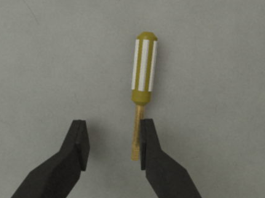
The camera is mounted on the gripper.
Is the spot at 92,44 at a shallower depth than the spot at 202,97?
yes
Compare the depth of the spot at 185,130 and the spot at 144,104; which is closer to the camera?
the spot at 144,104
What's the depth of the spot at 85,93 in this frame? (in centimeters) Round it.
approximately 13 centimetres
